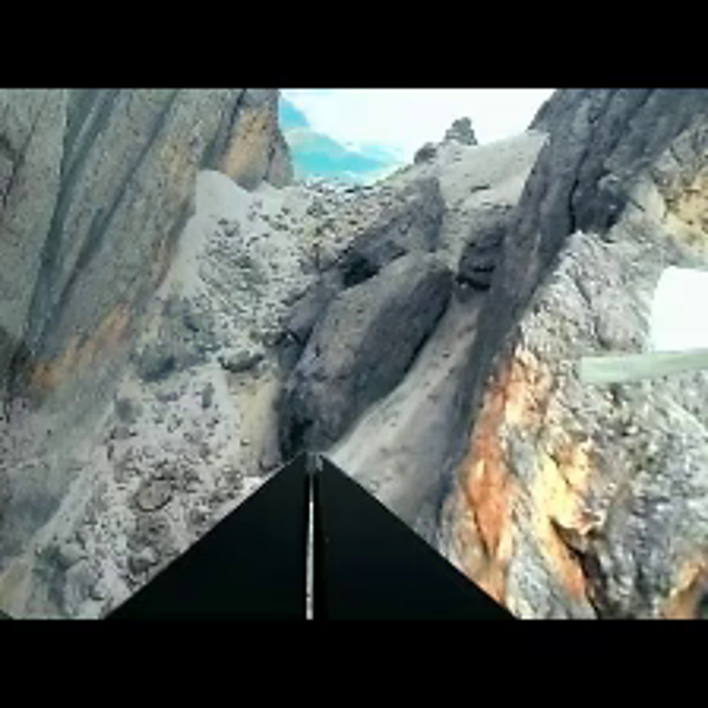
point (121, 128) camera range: 0.542 m.
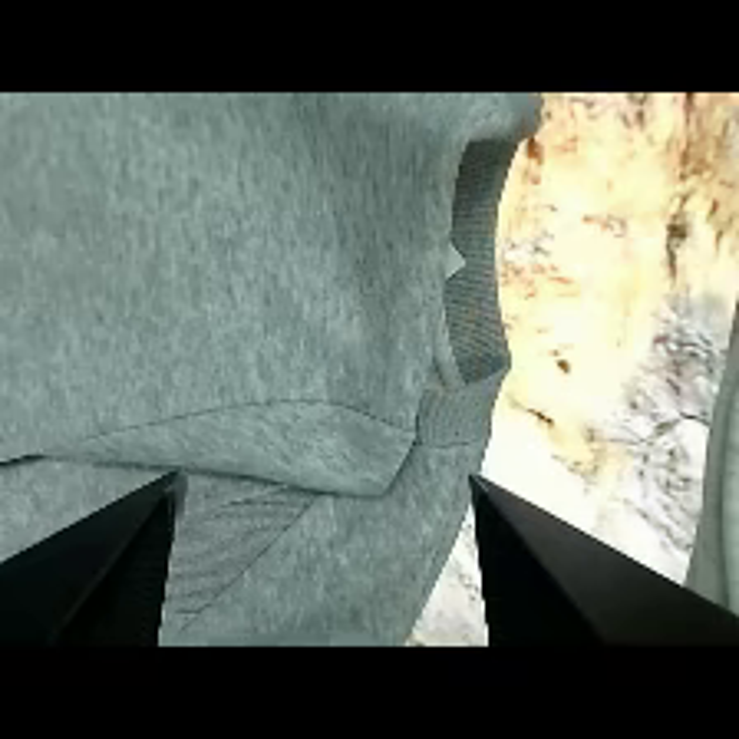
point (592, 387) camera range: 0.297 m.
